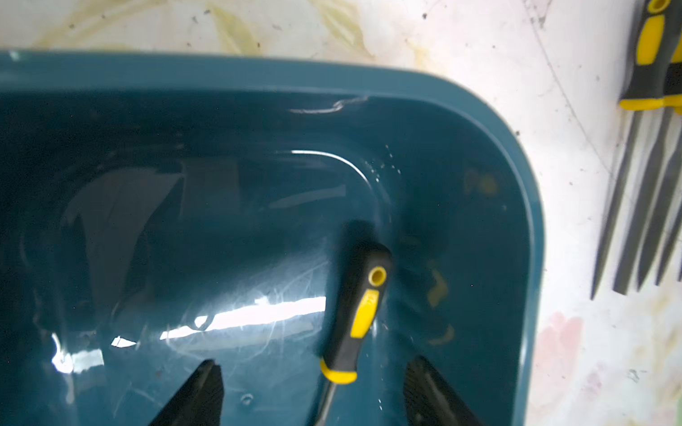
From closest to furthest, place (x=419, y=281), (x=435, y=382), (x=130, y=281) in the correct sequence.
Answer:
(x=435, y=382)
(x=130, y=281)
(x=419, y=281)

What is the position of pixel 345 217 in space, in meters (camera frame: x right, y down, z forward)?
(0.002, 0.002, 0.136)

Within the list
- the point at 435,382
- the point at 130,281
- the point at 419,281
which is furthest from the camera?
the point at 419,281

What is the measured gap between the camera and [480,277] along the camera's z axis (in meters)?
0.106

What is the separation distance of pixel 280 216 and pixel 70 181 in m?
0.072

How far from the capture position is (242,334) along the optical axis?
0.129m

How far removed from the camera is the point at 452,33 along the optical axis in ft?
0.470

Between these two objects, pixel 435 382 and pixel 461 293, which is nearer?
pixel 435 382

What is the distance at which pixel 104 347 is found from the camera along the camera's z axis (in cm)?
10.8

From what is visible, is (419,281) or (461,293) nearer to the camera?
(461,293)

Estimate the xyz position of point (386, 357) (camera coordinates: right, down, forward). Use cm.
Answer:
(2.2, 6.9, 15.8)

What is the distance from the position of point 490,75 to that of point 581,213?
110 mm

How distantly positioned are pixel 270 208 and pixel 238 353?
0.203ft

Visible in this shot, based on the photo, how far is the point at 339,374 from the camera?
139mm

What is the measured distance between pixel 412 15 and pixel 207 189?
112mm

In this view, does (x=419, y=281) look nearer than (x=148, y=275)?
No

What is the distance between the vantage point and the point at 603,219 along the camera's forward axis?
0.699ft

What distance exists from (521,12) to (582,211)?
120 millimetres

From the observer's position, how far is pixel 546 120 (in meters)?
0.177

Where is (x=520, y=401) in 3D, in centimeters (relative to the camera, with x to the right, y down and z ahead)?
(5.6, 5.5, 10.2)

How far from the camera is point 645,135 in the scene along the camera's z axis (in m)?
0.212

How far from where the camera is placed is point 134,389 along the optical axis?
11.5 cm

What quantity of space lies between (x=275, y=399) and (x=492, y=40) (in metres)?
0.192
